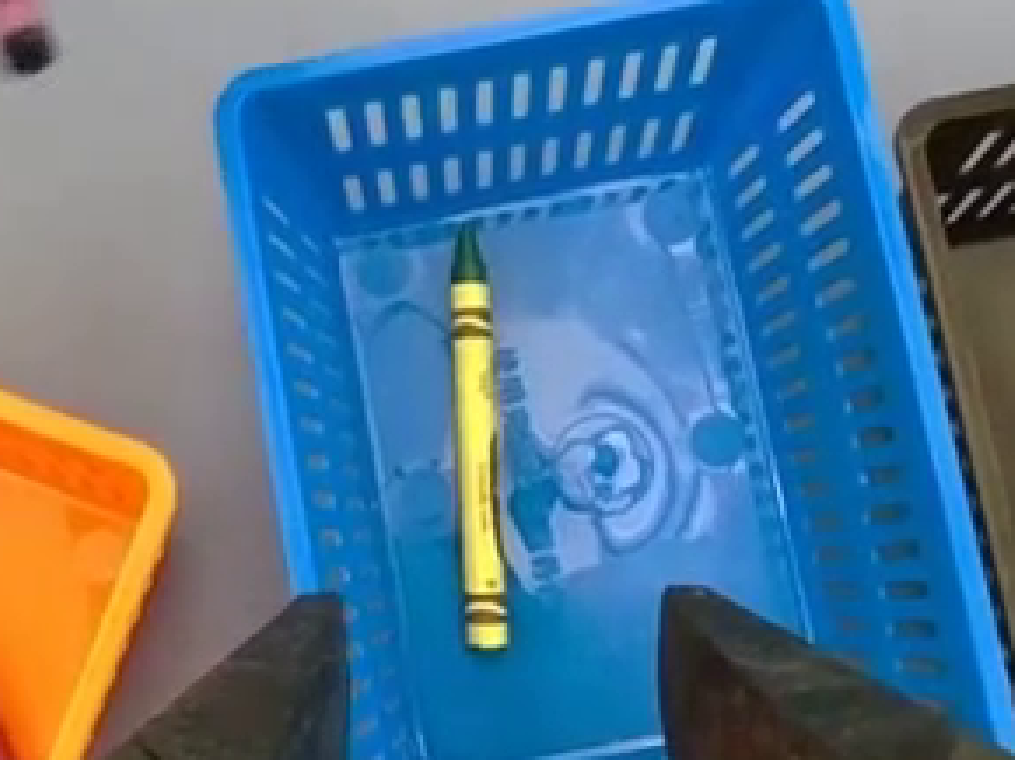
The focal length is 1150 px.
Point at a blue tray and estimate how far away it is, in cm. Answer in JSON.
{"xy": [642, 134], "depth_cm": 23.7}
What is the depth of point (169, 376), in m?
0.26
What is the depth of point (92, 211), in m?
0.26
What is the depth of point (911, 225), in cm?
19.9
